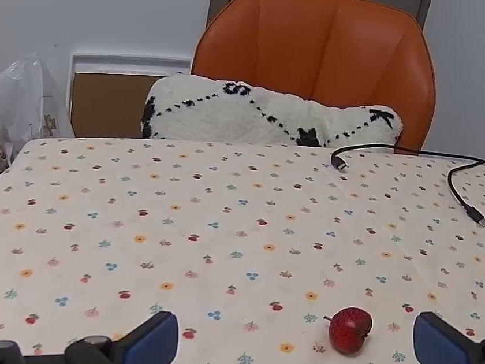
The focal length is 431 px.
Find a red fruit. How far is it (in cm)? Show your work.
Pixel: (350, 330)
Opposite edges: (337, 351), (358, 307)
Apparent span = sqrt((358 - 337)^2 + (351 - 307)^2) = 49 px
Real span ≈ 2.7 cm
Depth = focal length * real span / apparent span = 431 * 2.7 / 49 = 23.7 cm
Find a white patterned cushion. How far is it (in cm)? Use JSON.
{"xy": [268, 116], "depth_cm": 75.2}
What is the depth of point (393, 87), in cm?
80.3
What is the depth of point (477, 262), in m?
0.340
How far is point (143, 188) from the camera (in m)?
0.326
